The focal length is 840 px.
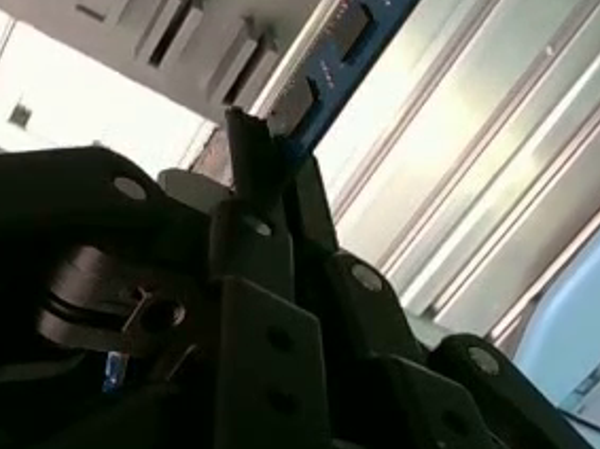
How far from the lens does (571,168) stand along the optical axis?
42.5 cm

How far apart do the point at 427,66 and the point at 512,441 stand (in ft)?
0.95

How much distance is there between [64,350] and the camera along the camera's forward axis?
0.358 feet

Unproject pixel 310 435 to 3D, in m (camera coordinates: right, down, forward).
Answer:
(0.001, 0.021, 0.086)

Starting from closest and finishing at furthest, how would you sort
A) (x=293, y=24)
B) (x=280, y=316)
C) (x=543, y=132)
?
(x=280, y=316)
(x=293, y=24)
(x=543, y=132)

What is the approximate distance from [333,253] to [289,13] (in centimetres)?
24.6

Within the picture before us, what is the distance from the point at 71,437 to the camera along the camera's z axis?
0.08 metres

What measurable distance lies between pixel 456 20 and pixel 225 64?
0.10 m

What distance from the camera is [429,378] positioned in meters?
0.11

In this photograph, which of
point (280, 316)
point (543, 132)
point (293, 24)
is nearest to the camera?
point (280, 316)

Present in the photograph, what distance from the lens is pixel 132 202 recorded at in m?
0.11

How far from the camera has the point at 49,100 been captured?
1.248 ft

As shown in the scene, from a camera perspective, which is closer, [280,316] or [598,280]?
[280,316]

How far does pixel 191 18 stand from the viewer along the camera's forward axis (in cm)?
33.9

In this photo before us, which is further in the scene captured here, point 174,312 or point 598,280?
point 598,280

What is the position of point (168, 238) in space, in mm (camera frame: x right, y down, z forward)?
(-19, 2, 118)

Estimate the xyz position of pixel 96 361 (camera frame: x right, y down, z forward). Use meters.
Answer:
(-0.028, 0.019, 0.112)

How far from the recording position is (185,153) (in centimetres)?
40.1

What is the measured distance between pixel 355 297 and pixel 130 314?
0.04 metres

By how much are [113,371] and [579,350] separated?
14.65 inches

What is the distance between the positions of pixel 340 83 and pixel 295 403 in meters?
0.09

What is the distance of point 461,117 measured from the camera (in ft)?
1.33
